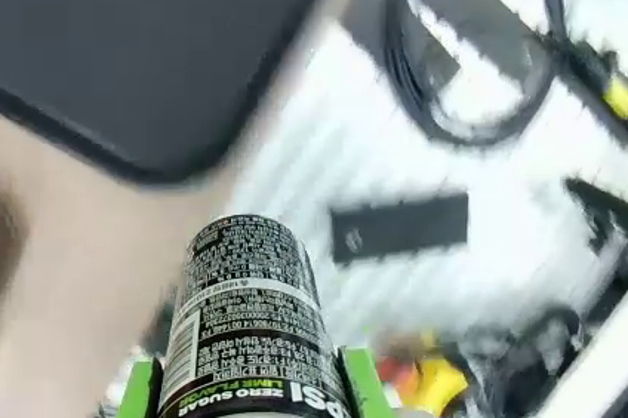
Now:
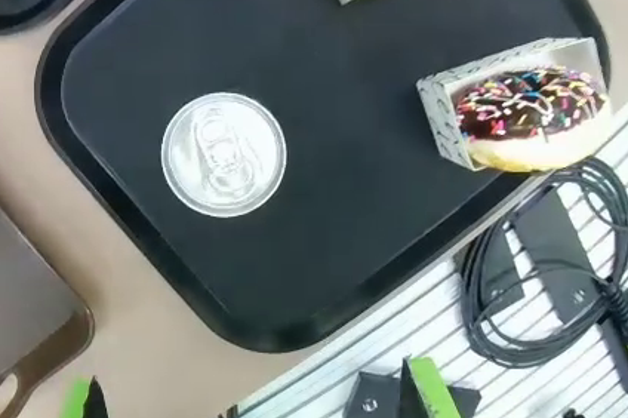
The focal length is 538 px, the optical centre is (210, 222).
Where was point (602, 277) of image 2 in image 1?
[543, 34]
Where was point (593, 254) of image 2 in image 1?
[523, 14]
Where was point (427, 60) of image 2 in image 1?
out of view
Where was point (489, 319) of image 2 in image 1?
[437, 104]
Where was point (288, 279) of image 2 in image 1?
[176, 107]
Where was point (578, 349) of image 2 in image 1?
[549, 109]
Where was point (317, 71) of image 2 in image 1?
out of view
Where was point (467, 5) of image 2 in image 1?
out of view
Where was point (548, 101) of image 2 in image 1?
out of view
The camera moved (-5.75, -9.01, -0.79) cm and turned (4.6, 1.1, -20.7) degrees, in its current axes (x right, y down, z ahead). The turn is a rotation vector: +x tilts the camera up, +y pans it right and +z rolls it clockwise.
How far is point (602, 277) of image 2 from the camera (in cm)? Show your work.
Match in image 1: (543, 34)
Lens distortion: too large to triangulate
Estimated depth ≈ 49.2 cm
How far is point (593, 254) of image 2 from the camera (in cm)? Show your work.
Match in image 1: (523, 14)
Lens distortion: too large to triangulate
Estimated depth ≈ 48.7 cm
